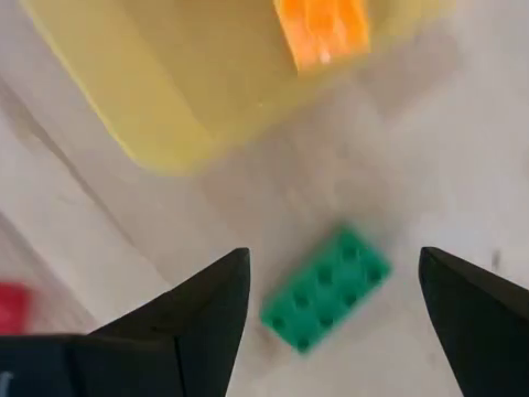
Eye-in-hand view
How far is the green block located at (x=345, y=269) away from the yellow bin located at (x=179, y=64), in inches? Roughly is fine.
5 inches
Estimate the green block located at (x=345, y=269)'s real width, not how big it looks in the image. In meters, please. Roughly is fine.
0.03 meters
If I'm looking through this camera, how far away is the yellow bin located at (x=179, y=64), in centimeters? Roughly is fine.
15 centimeters
